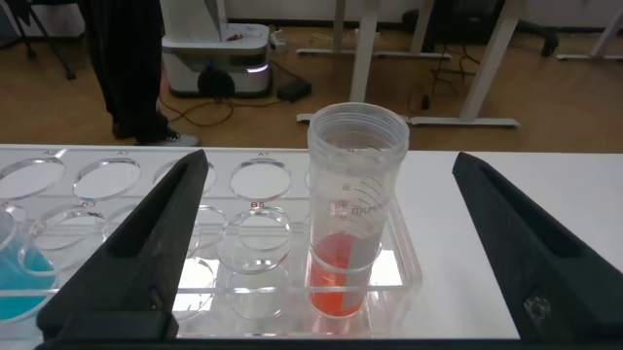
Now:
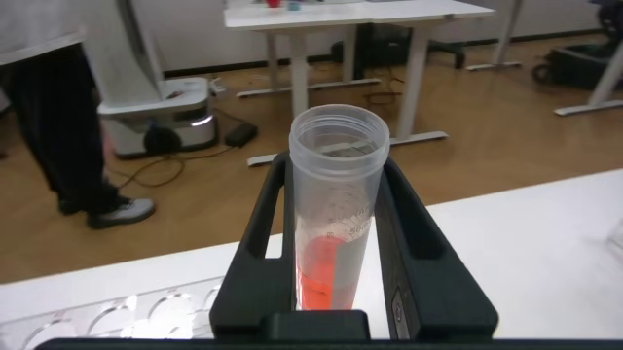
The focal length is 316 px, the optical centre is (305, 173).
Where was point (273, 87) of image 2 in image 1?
[334, 49]
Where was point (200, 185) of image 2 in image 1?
[245, 132]
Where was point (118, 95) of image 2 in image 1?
[180, 31]
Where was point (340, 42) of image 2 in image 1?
[415, 10]
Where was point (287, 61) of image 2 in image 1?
[356, 25]
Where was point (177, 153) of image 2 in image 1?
[229, 98]
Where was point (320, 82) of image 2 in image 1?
[385, 49]
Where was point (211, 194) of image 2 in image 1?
[255, 143]
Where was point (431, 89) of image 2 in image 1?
[509, 74]
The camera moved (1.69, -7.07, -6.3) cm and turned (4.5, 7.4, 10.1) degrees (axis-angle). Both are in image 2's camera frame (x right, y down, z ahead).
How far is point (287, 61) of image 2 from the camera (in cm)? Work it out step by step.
Match in image 1: (356, 25)
Lens distortion: small
With the camera's turn undone = (356, 25) rotated by (-4.5, -7.4, -10.1) degrees = (291, 52)
Shift in y = 52 − 61 = -9 px, too small to triangulate
Depth by eye ≈ 307.4 cm
